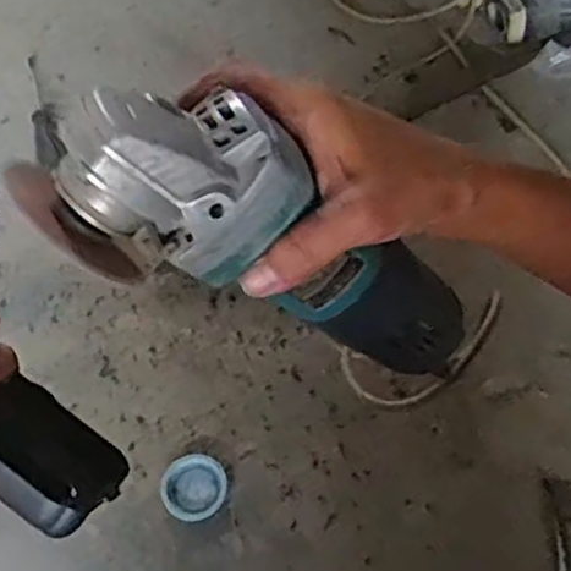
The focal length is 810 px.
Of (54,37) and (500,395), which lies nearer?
(500,395)

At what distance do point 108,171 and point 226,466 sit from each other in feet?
1.781

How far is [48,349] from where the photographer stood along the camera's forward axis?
0.875 meters

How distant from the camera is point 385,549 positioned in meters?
0.763

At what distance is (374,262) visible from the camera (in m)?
0.396

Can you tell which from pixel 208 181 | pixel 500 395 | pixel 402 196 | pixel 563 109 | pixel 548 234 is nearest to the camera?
pixel 208 181

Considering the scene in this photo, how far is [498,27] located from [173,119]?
0.777 m

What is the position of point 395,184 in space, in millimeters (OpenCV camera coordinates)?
(50, -45, 364)

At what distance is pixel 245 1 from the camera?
43.15 inches

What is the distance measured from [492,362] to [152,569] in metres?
0.390

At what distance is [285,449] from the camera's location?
2.652 ft

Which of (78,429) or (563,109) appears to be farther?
(563,109)

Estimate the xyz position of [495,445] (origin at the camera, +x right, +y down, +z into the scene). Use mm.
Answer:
(207, 158, 791)

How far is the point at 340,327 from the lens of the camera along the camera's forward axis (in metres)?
0.438

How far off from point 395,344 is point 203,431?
41.7 cm

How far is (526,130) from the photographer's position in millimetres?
963

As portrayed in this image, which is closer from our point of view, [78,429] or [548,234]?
[78,429]

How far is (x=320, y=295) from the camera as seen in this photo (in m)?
0.396

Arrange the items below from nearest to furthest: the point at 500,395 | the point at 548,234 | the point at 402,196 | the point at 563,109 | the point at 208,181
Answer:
1. the point at 208,181
2. the point at 402,196
3. the point at 548,234
4. the point at 500,395
5. the point at 563,109

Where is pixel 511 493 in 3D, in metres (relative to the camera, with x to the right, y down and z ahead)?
(0.217, 0.199, 0.767)

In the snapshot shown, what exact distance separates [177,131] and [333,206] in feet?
0.236

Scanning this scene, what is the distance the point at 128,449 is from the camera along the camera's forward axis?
822 mm

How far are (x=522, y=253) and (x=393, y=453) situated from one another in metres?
0.419
